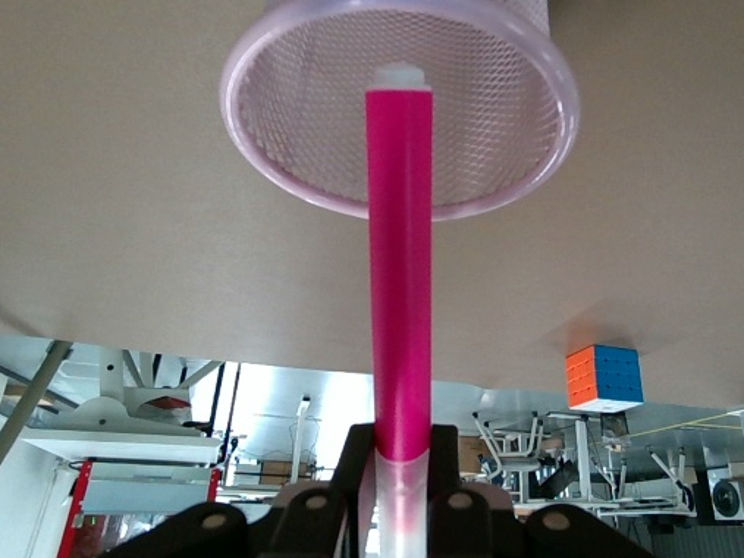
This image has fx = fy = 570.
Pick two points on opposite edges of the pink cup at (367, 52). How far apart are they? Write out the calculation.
Physical span ≈ 6.7 cm
Endpoints: (232, 52), (558, 52)
Apparent span = 558 - 232 = 326 px
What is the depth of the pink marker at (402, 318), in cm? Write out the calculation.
Physical span ≈ 1.3 cm
Endpoints: (372, 318), (430, 318)
Apparent span = 430 - 372 = 58 px
Distance = focal length × physical span / apparent span = 570 × 1.3 / 58 = 12.8 cm
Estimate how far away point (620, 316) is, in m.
0.54
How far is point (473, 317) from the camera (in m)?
0.55
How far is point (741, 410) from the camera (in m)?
0.95
